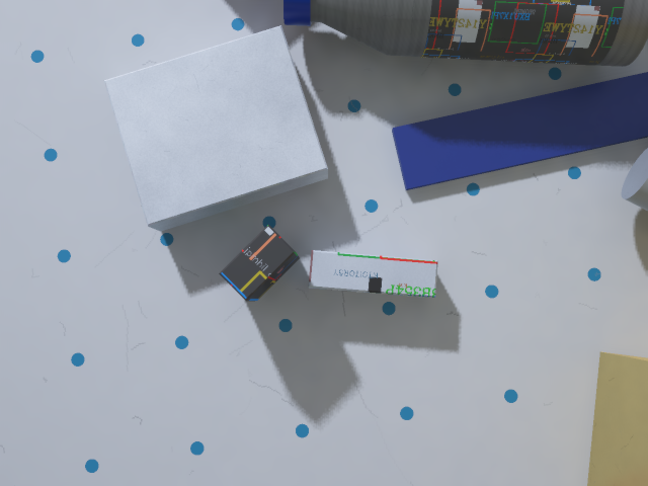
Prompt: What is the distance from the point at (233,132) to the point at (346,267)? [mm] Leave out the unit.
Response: 86

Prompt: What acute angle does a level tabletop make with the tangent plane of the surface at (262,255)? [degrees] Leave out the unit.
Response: 0

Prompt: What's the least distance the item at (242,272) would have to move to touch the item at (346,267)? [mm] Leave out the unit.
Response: 6

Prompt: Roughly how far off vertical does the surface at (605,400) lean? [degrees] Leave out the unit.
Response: 0

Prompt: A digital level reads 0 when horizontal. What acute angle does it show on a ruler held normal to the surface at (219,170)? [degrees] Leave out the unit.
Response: 90

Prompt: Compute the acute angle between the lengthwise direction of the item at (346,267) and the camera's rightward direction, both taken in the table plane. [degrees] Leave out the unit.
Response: 5

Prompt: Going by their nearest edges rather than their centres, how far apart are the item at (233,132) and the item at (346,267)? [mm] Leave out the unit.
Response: 35

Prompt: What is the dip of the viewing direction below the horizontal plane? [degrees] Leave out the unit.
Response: 85

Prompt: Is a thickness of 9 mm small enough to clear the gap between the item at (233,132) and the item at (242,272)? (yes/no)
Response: Yes

